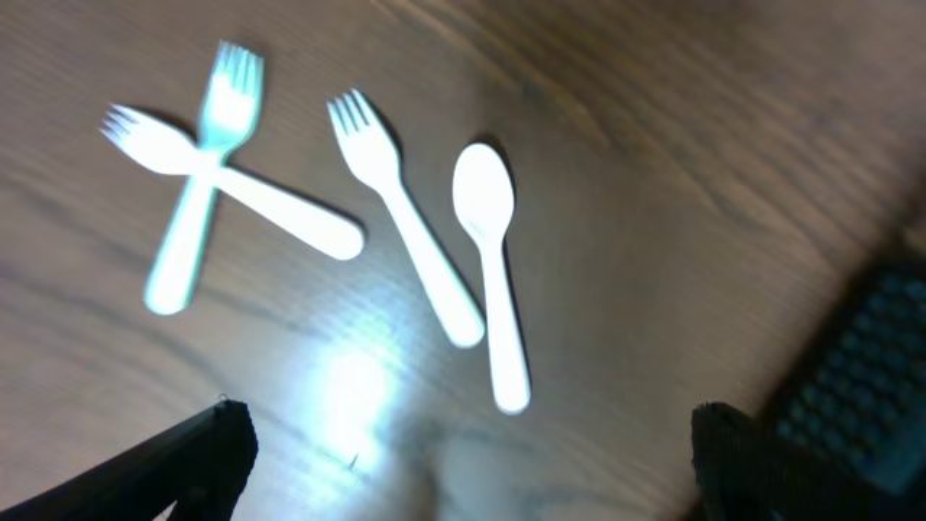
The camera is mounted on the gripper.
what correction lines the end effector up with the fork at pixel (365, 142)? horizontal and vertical 5.6cm left, 1.6cm up
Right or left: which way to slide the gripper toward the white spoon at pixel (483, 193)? Right
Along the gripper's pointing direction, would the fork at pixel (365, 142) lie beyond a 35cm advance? No
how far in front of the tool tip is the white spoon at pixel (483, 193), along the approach 18.5cm
